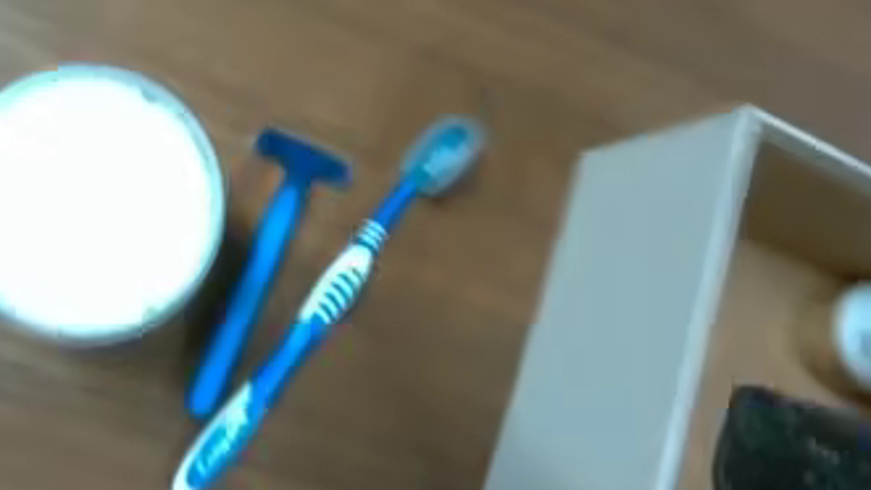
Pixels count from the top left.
Q: Which side should the gripper move toward to increase its distance from the razor @ [256, 270]?
A: right
Q: Moving 160 mm along the pointing direction, do the gripper's fingertips overshoot the razor @ [256, 270]? True or false?
A: False
Q: gripper left or right of the jar @ [82, 201]?
A: right
